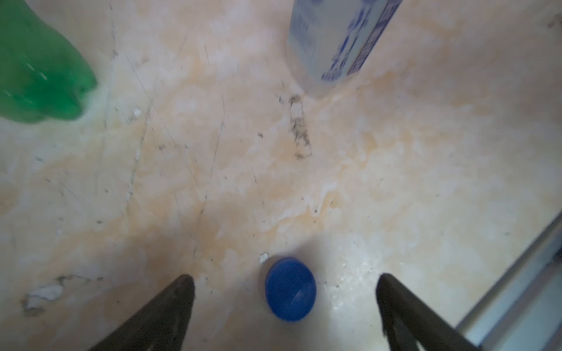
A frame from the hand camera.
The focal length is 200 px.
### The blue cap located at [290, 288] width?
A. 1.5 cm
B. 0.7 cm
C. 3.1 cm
C

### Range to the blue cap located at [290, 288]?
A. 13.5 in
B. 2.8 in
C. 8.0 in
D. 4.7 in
D

